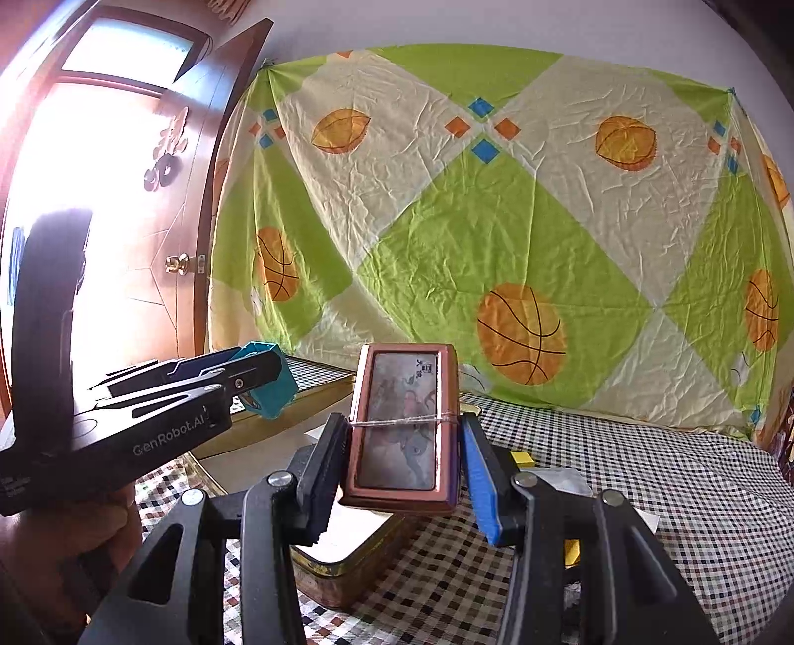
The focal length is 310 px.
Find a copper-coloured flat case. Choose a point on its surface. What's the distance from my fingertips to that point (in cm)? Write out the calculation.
Where the fingertips would meet: pixel (403, 425), depth ≈ 12.9 cm
Copper-coloured flat case: pixel (403, 427), depth ≈ 11.0 cm
Ahead = object depth - fingertip depth = 11.0 - 12.9 = -1.9 cm
Right of the fingertips ≈ 0.0 cm
Down from the fingertips ≈ -0.5 cm
Straight-line distance = sqrt(ahead^2 + right^2 + down^2) = sqrt((-1.9)^2 + 0.0^2 + (-0.5)^2) = 2.0 cm
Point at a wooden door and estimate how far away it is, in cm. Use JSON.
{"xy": [164, 238], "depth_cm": 73.5}
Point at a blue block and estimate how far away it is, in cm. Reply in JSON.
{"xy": [271, 390], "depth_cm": 17.6}
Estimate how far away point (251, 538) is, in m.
0.05
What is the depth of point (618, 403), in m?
0.42
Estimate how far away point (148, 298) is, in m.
0.81
